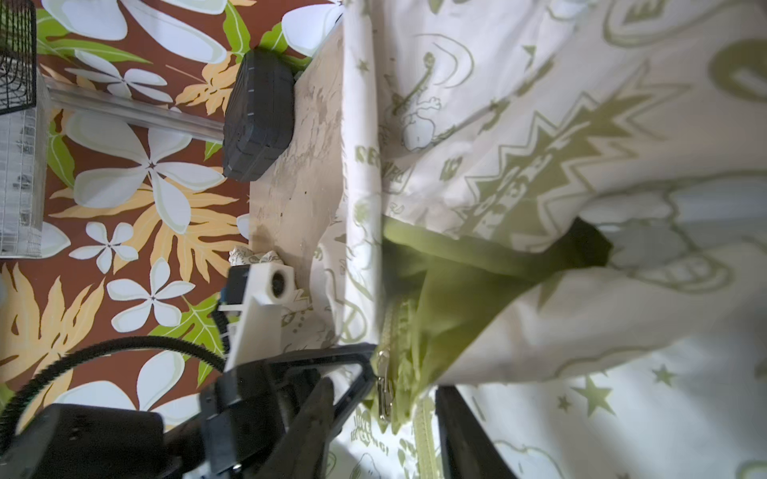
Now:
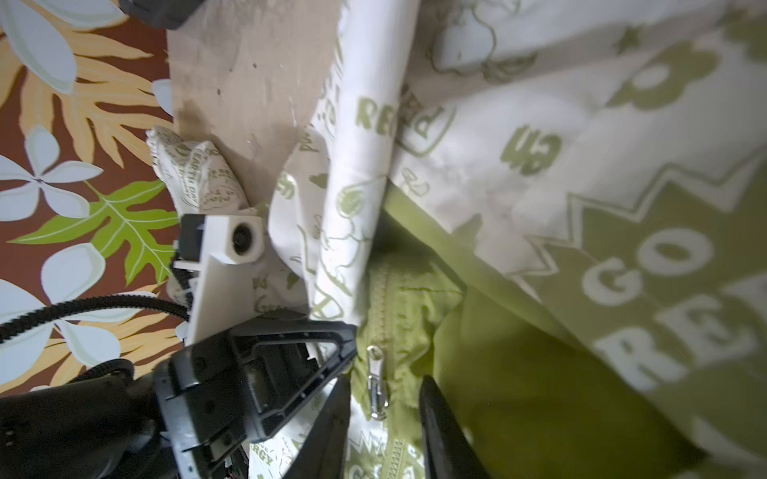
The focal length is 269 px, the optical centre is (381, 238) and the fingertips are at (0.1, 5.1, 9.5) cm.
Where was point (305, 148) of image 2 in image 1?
[333, 223]
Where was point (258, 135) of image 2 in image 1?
[307, 239]
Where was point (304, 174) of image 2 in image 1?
[331, 237]
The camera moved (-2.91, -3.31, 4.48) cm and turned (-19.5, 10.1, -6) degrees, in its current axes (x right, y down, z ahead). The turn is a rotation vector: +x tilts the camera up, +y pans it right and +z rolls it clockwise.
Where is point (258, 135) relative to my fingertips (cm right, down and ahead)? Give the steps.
In image 1: (307, 239)
Lens distortion: small
Corrected for the turn = (307, 239) rotated by (19.5, -10.1, 6) degrees = (251, 128)
Parallax in x = 251 − 258 = -7 px, too small to triangulate
Estimated depth ≈ 27.8 cm
Right of the camera ≈ -12.8 cm
Down from the camera ≈ -10.0 cm
From the fingertips = (right, down, depth) − fingertips = (-12.8, -10.0, 27.8) − (0.1, 5.1, 9.5) = (-12.9, -15.1, 18.3) cm
Between the fingers? no
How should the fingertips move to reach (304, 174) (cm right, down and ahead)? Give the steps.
In image 1: (331, 237)
Lens distortion: small, but non-square pixels can throw off triangulation
Estimated depth ≈ 16.0 cm
Right of the camera ≈ -4.6 cm
Down from the camera ≈ -3.6 cm
From the fingertips = (right, down, depth) − fingertips = (-4.6, -3.6, 16.0) − (0.1, 5.1, 9.5) = (-4.7, -8.7, 6.5) cm
Between the fingers? no
